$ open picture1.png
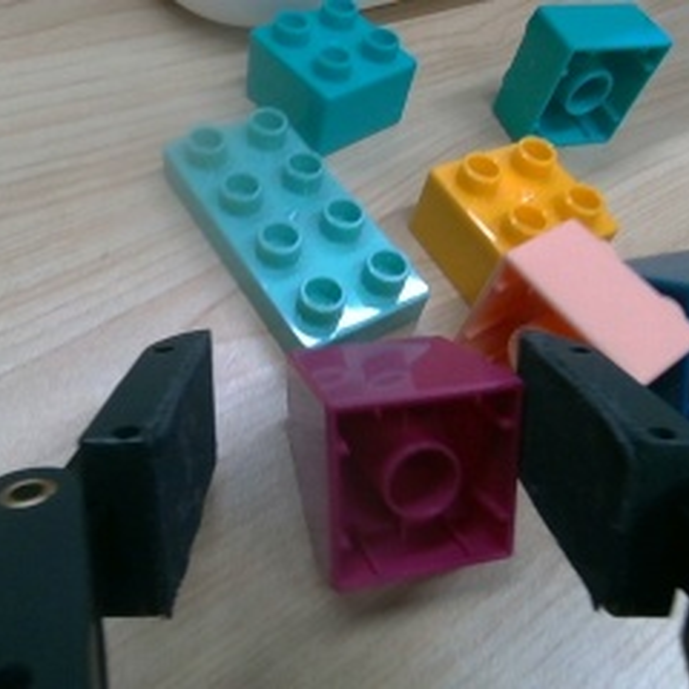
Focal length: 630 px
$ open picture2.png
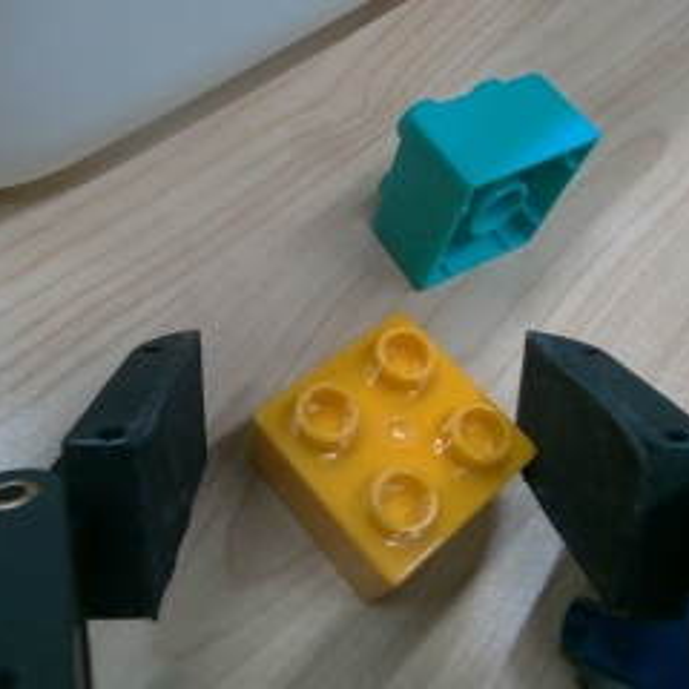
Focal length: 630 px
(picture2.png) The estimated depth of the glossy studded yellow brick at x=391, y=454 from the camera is 9.2 cm.
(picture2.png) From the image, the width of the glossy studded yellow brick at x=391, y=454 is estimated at 3.5 cm.
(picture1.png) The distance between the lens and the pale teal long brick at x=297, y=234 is 12.8 cm.
